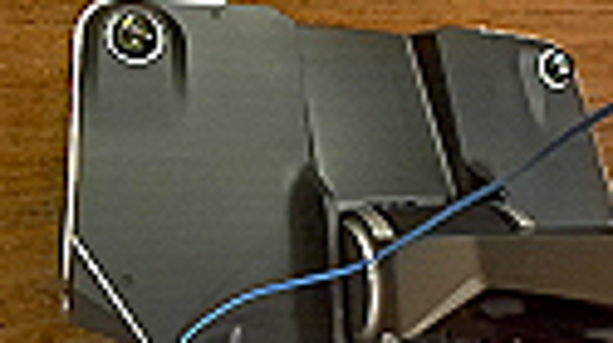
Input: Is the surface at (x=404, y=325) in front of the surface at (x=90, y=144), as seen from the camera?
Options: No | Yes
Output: Yes
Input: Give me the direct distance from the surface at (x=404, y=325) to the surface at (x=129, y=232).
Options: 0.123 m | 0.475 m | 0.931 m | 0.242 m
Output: 0.242 m
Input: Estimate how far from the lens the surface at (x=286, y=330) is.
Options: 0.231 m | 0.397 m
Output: 0.397 m
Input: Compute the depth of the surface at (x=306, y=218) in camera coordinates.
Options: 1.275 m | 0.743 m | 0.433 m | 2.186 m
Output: 0.433 m
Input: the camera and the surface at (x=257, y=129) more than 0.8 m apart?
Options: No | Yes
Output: No
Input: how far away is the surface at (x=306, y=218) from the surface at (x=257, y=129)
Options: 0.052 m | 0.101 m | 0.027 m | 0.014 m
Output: 0.101 m
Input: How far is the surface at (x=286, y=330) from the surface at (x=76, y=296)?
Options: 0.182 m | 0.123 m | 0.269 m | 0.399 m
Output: 0.182 m
